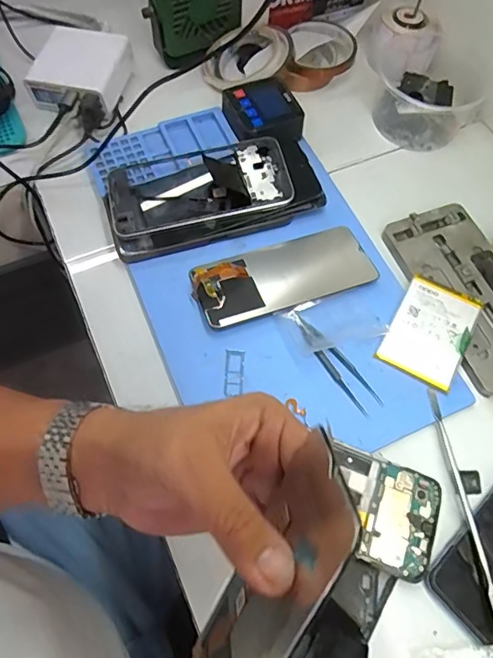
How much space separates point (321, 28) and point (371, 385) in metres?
0.441

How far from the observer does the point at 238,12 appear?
53.2cm

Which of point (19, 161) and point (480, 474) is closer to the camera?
point (480, 474)

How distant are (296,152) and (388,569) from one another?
0.368 m

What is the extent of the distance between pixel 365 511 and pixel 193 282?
0.739 ft

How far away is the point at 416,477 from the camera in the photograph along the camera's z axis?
1.181ft

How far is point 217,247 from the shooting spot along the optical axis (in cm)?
44.3

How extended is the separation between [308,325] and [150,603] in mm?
316

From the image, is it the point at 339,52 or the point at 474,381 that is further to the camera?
the point at 339,52

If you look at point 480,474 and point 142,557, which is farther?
point 142,557

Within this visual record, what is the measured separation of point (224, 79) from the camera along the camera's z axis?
54.1cm

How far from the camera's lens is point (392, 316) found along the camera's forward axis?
0.419 m

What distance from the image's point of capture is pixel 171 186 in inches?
18.18

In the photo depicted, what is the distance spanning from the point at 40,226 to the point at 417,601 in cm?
48.6

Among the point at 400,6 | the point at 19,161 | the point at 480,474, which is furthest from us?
the point at 400,6

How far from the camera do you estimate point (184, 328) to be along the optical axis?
15.98 inches

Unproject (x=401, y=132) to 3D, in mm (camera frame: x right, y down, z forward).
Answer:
(171, -216, 523)

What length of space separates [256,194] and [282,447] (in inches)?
10.56

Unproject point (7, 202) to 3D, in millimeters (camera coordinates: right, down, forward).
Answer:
(-245, -130, 496)

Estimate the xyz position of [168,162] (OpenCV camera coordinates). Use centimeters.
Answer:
(-7.6, -16.2, 46.5)

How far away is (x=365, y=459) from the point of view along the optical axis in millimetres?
367

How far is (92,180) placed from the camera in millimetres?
482

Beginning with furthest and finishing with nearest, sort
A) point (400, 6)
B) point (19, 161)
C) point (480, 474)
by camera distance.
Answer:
point (400, 6) > point (19, 161) > point (480, 474)
